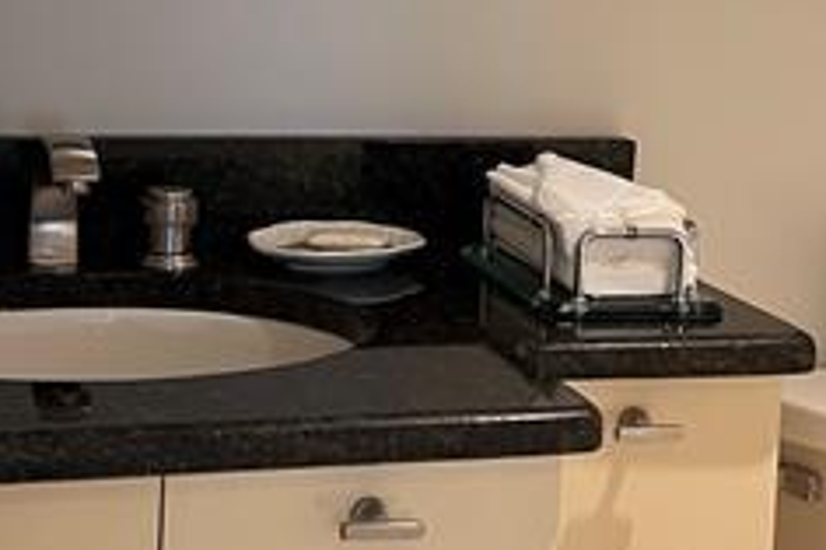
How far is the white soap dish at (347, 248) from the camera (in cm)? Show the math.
Endpoints: (249, 248), (425, 248)
Actual size ≈ 16.0 cm
Size in pixels = 425 − 249 = 176 px
Focal length ≈ 1920 px
Distance = focal length × actual size / size in pixels = 1920 × 16.0 / 176 = 174.5 cm
